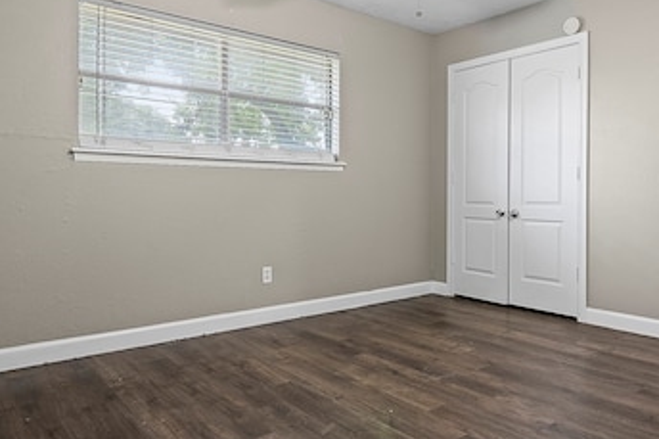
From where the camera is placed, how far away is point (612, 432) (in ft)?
6.73

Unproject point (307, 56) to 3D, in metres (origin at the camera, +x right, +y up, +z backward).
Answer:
(-0.16, 1.35, -4.13)

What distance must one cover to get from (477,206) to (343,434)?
2941mm

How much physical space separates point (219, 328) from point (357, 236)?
1.37 meters

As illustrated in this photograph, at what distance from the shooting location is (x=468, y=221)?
15.5ft

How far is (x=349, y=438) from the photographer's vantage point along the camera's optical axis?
215 centimetres

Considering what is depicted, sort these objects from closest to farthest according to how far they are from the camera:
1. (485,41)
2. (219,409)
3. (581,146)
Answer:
(219,409), (581,146), (485,41)

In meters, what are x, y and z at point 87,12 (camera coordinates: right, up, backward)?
(-1.46, 1.29, -3.25)

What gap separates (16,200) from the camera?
3111 mm

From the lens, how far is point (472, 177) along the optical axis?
15.2 ft

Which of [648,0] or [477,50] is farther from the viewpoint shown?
[477,50]

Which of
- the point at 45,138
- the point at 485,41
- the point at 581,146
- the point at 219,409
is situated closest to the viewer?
the point at 219,409

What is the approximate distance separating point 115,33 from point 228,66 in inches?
29.4

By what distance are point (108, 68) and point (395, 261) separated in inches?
111

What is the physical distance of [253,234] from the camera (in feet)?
12.9

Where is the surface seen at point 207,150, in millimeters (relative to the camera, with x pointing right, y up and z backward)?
(-829, 507, -3717)

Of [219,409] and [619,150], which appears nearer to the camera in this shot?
[219,409]

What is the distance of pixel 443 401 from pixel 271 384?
0.89 metres

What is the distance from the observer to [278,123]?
403cm

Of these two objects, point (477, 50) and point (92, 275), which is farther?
point (477, 50)

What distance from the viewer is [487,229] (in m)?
4.55

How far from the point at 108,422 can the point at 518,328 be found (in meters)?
2.63

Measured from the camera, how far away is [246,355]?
3267 mm
